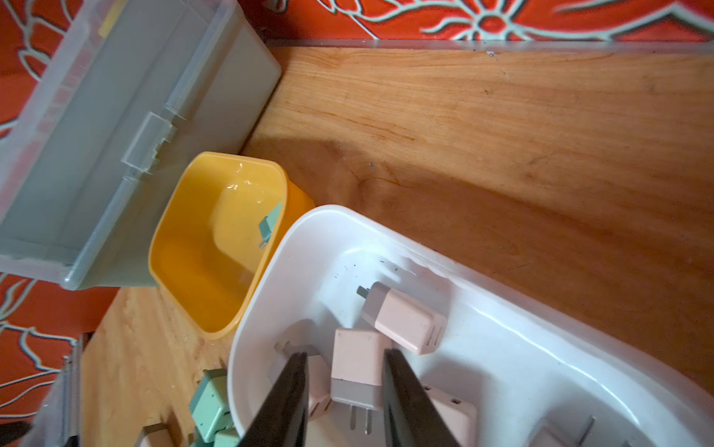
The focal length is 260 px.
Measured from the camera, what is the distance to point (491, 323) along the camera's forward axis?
0.573 feet

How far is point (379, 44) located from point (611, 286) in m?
0.34

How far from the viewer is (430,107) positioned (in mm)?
261

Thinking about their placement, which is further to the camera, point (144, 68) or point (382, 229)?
point (144, 68)

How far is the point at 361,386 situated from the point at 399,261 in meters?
0.09

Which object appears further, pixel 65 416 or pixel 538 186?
pixel 65 416

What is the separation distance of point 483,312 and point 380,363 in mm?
76

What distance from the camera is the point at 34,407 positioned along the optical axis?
1.860ft

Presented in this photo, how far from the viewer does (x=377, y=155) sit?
276 millimetres

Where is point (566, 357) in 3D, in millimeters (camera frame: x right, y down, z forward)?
(114, 68, 151)

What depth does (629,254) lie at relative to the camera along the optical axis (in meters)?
0.16

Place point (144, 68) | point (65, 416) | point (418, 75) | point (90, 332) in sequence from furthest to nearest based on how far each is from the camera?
point (90, 332)
point (65, 416)
point (144, 68)
point (418, 75)

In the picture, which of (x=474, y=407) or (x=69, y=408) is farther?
(x=69, y=408)

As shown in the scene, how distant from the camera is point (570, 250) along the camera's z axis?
0.558 ft

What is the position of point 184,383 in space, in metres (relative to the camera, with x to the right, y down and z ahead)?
(-0.221, 0.191, 0.330)

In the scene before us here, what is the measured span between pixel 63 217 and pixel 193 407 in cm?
27.2

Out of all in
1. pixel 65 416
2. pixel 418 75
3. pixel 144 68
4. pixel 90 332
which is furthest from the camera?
pixel 90 332

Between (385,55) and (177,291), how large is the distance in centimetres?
36.1

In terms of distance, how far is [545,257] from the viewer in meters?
0.17

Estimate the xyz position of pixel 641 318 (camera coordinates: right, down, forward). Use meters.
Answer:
(0.148, 0.046, 0.146)

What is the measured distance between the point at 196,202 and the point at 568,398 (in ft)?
1.45

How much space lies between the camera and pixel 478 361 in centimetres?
17.3

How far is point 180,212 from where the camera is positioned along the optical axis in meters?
0.37
